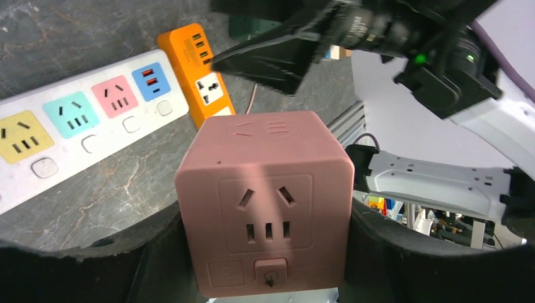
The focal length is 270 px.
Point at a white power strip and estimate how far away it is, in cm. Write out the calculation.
Position in the image: (75, 120)
Opposite edges: (55, 83), (97, 161)
Size in pixels = √((97 - 55)² + (161 - 83)²) = 89 px
Physical size ≈ 7.7 cm
Depth = focal length × physical size / size in pixels = 270 × 7.7 / 89 = 23.4 cm
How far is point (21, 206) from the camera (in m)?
0.249
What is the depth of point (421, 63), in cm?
25.8
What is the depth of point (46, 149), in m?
0.235
